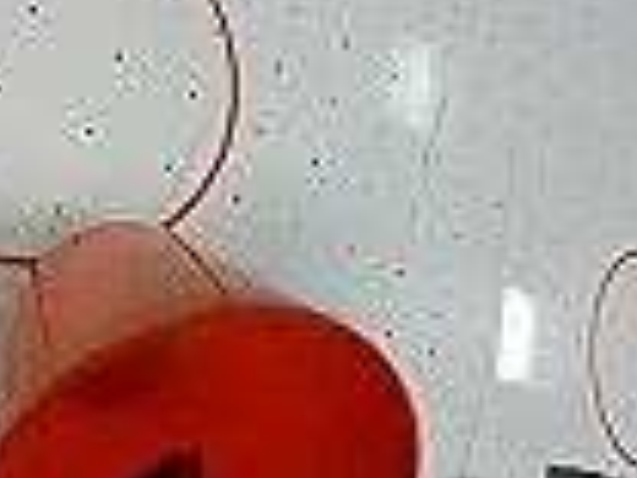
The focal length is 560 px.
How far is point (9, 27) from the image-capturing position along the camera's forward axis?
0.490 feet

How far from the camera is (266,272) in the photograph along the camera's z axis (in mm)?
191

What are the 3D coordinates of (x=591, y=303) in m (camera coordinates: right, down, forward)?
(0.142, 0.034, 0.302)

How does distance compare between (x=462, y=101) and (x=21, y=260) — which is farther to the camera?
(x=462, y=101)

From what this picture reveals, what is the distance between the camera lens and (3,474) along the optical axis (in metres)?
0.09

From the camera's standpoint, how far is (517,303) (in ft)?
0.88

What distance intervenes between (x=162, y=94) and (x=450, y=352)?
0.507 ft

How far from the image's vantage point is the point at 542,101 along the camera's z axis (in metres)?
0.29

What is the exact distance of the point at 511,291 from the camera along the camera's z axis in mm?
265

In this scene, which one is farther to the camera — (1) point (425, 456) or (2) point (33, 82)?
(1) point (425, 456)

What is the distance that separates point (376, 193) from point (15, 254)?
0.13 metres

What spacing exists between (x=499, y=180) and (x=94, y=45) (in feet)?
0.61

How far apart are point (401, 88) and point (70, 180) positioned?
0.463 ft

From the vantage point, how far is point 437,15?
254mm

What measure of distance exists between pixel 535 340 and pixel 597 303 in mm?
58

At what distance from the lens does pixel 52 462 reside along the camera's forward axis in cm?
11.8

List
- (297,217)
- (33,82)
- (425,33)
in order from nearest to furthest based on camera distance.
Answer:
(33,82)
(297,217)
(425,33)

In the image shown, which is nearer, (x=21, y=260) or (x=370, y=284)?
(x=21, y=260)

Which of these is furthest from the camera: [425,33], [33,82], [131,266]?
[425,33]

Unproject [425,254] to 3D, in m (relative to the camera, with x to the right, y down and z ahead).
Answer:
(0.044, 0.006, 0.235)

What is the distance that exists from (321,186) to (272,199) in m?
0.02

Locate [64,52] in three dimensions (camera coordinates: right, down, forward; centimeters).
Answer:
(-7.4, -5.4, 15.7)

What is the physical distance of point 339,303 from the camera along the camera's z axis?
0.21 metres
